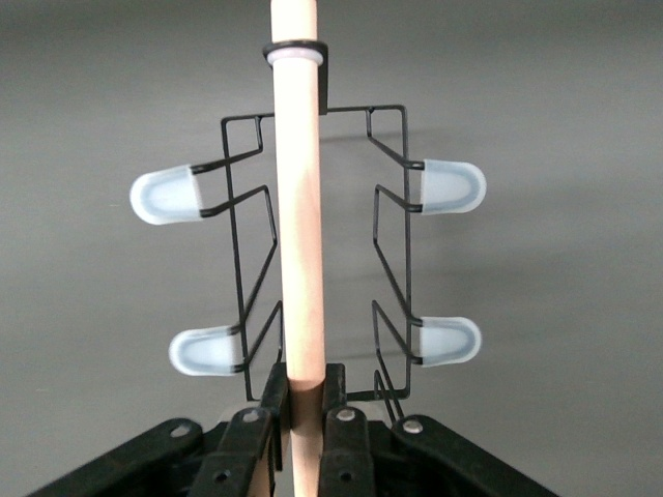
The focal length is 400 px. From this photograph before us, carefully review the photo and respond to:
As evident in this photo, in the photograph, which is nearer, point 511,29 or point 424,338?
point 424,338

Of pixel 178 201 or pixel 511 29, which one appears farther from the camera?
pixel 511 29

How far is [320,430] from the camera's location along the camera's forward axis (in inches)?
5.64

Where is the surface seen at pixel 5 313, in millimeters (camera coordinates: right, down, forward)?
(-379, 69, 459)

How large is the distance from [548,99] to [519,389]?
12.56 inches

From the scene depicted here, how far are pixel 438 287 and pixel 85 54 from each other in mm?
433

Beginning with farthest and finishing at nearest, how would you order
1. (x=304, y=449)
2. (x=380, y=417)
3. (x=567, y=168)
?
(x=567, y=168), (x=380, y=417), (x=304, y=449)

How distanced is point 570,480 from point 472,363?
20.5 cm

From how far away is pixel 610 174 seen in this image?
40.7 centimetres

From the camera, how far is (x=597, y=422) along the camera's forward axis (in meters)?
0.472

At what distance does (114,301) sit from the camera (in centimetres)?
45.2

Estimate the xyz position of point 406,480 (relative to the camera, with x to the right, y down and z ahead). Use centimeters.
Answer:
(1.9, 6.2, 10.8)

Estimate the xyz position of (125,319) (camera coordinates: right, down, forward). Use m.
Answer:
(-0.239, 0.076, 0.457)

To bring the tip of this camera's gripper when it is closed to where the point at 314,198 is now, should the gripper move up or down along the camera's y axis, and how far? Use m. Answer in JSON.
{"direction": "up", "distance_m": 0.080}

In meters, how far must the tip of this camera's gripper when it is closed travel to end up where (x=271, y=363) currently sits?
0.315

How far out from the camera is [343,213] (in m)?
0.423

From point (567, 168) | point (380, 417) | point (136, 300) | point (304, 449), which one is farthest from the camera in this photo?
point (136, 300)

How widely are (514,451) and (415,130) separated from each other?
39.8 centimetres

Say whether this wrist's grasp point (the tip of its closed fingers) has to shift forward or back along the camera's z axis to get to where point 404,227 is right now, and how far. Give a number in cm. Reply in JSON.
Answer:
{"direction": "forward", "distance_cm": 26.1}

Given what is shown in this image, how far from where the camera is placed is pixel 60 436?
495 mm

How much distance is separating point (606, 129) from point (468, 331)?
0.359 metres

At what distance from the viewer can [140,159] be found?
16.37 inches

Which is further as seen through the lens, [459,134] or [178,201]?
[459,134]

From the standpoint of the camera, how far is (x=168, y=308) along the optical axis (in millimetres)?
452

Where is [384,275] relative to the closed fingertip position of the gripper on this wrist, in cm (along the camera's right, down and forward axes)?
(6.5, -3.7, 27.4)

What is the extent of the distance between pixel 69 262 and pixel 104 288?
46mm

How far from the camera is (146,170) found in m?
0.418
